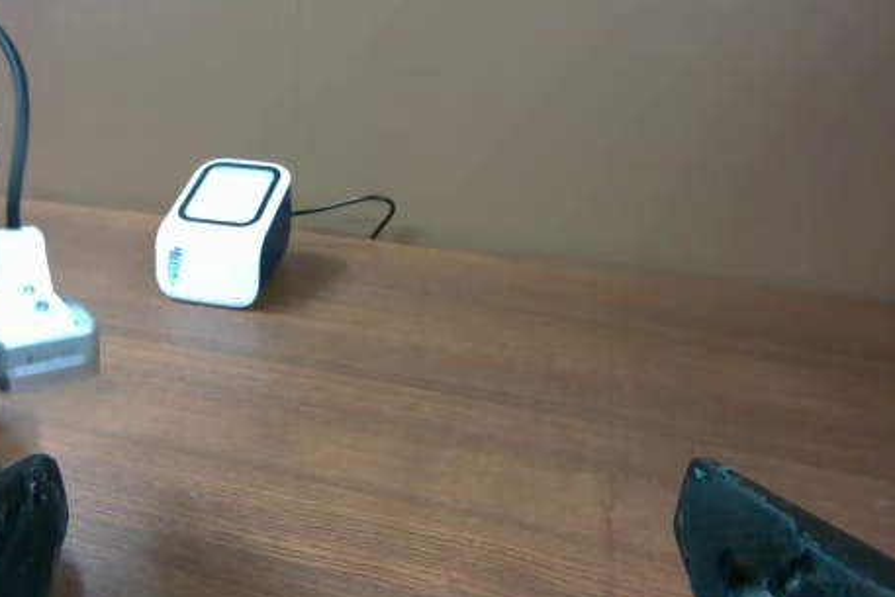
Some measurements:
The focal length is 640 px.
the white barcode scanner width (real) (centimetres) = 10
